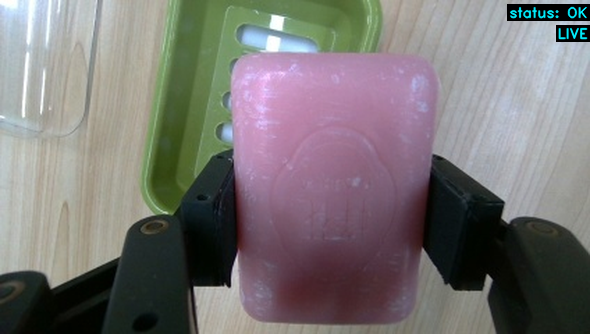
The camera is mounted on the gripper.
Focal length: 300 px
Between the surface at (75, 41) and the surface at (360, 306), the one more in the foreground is the surface at (360, 306).
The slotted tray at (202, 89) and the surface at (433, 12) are 123mm apart.
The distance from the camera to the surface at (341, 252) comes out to 69mm.
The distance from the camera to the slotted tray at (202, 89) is 151mm.
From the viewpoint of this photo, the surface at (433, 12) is 153mm away.
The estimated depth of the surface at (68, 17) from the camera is 168mm.
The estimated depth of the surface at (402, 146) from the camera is 65mm.
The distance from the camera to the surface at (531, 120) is 157mm.
